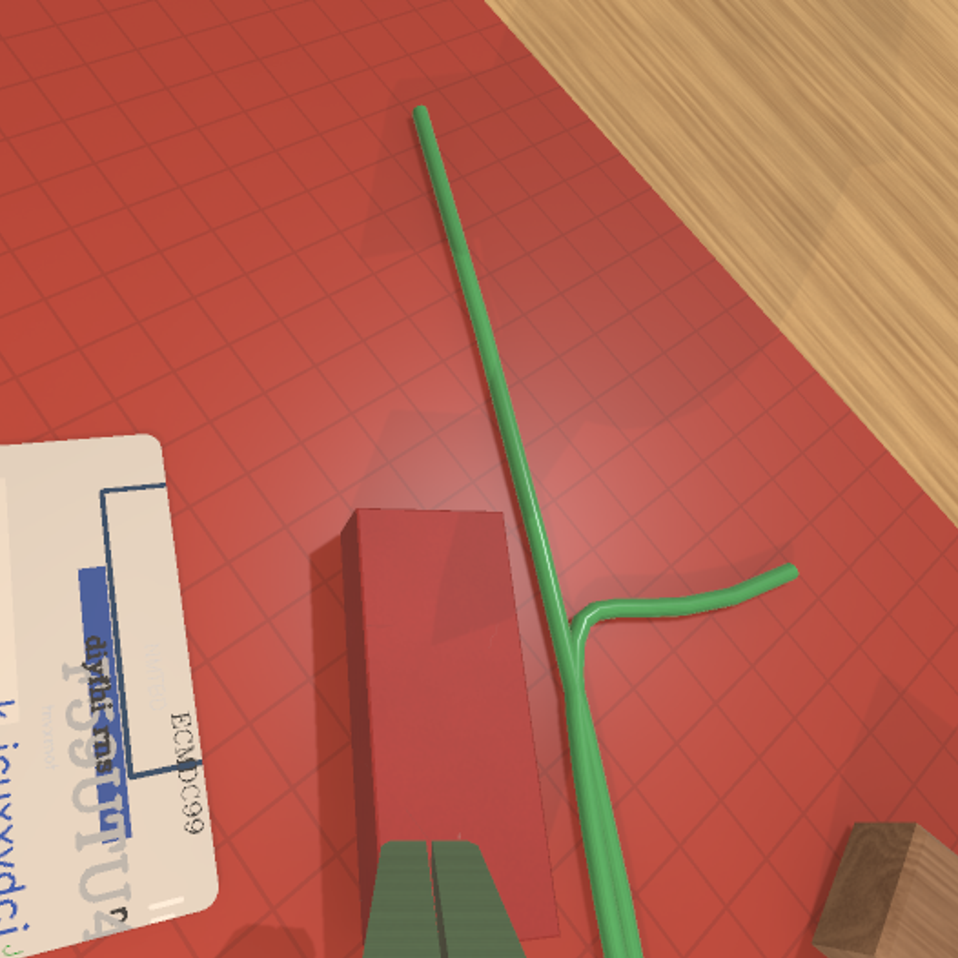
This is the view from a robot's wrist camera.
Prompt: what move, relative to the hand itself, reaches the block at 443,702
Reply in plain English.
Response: Shift 0.5 centimetres right, 0.4 centimetres up and 3.1 centimetres forward.

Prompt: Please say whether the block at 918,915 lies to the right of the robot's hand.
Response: Yep

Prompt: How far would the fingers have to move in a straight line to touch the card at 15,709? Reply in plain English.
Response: 7.3 centimetres in a straight line.

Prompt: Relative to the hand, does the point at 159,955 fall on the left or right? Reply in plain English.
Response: From what I can see, left.

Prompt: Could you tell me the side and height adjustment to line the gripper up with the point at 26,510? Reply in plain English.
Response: Shift it 7.0 centimetres left and 3.3 centimetres up.

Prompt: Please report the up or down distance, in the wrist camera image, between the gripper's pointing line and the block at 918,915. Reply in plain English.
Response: 3.5 centimetres down in the tool frame.

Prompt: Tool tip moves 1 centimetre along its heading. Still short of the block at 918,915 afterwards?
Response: Yep

